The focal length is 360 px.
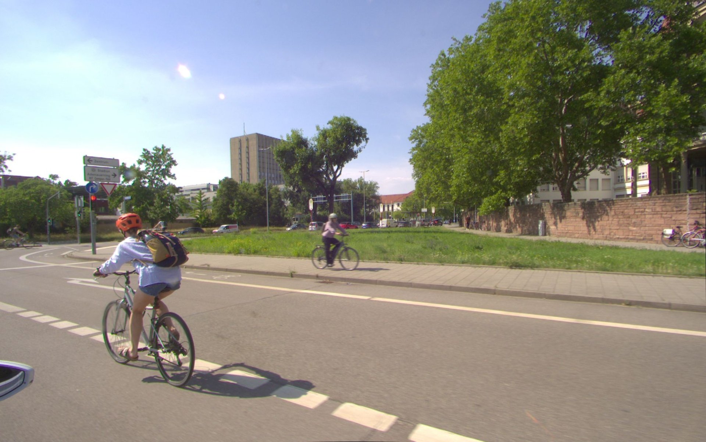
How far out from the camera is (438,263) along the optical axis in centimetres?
1177

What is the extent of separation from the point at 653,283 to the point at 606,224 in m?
14.8

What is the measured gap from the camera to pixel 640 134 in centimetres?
1898

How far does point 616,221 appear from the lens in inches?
787

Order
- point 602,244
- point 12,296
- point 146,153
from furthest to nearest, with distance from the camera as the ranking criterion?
1. point 146,153
2. point 602,244
3. point 12,296

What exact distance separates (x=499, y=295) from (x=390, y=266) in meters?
4.40

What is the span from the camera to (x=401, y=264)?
12.3m

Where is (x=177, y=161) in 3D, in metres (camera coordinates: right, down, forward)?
(-31.23, -11.28, 64.16)

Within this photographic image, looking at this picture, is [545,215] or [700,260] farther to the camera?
[545,215]

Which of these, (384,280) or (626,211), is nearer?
(384,280)

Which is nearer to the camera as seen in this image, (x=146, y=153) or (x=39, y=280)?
(x=39, y=280)

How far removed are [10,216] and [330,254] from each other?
56606 millimetres

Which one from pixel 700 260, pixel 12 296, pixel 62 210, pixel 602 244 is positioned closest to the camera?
pixel 12 296

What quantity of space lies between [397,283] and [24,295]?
872cm

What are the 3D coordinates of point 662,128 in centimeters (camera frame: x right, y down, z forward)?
(1567, -482, 1829)

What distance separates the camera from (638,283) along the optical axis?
8.22 meters

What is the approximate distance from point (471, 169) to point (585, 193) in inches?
1940

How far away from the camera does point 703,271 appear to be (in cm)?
878

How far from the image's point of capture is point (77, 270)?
44.1 ft

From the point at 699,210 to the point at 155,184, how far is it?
228ft

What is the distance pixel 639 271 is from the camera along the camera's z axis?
9144 mm

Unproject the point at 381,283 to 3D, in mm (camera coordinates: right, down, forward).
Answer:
(749, 1408, 9549)

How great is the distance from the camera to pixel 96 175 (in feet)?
65.3
